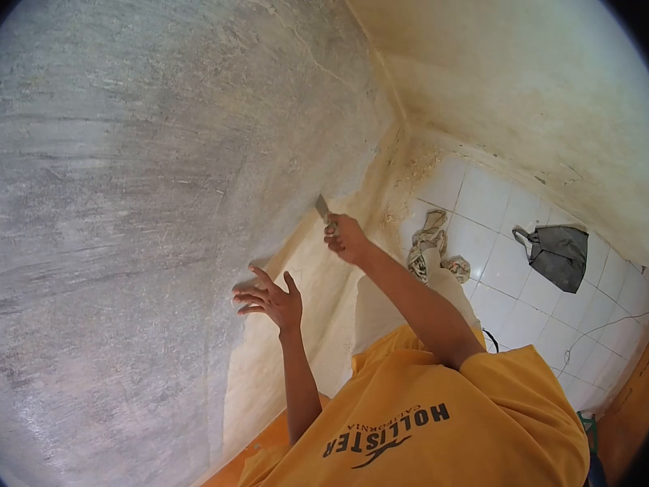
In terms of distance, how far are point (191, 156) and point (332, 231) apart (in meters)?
0.334

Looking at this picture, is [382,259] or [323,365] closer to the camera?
[382,259]

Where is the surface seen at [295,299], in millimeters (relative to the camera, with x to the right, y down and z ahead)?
(-63, 123, 539)

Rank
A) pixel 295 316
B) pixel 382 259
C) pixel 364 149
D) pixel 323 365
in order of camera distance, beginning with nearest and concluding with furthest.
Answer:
pixel 382 259
pixel 295 316
pixel 364 149
pixel 323 365

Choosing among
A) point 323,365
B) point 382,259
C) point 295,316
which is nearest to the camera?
point 382,259

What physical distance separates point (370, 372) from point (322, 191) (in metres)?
0.449

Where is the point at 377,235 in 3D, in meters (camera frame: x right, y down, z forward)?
(0.308, -0.046, 1.439)

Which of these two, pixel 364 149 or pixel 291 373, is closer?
pixel 291 373

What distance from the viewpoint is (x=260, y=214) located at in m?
0.452

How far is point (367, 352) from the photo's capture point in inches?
22.78

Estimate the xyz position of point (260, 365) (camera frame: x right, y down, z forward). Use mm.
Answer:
(-219, 422, 774)

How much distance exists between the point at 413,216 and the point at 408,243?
0.157 m

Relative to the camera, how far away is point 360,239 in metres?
0.468

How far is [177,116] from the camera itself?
8.69 inches

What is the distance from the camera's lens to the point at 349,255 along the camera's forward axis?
0.488 m

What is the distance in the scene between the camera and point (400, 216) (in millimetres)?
1411

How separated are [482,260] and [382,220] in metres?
0.649

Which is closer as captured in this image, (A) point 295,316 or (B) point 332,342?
(A) point 295,316

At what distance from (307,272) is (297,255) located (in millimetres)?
125

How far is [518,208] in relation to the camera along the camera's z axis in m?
1.095

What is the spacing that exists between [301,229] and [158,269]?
389 mm

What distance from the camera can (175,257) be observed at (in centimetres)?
30.7

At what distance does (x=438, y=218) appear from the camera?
1299mm
